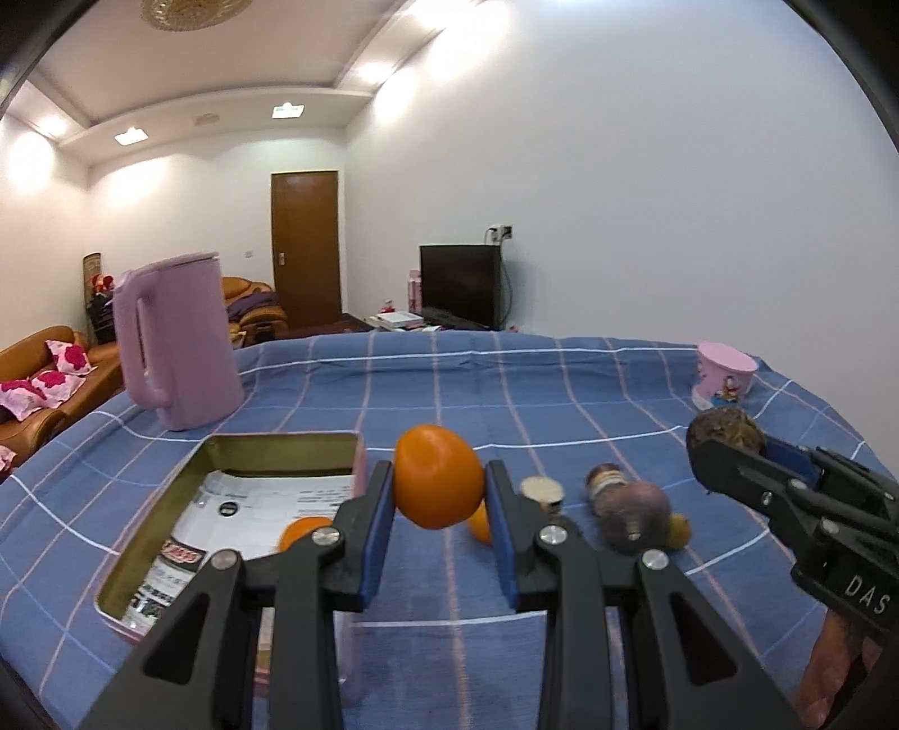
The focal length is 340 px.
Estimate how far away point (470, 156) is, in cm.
175.4
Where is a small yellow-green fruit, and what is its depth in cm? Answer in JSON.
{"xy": [679, 531], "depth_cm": 18.2}
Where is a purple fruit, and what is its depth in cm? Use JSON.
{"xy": [632, 514], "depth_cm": 18.3}
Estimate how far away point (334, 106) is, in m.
2.856
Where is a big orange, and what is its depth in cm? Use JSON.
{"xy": [439, 476], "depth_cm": 10.7}
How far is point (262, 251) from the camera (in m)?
3.565
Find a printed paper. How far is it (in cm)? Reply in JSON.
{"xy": [248, 517], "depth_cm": 22.5}
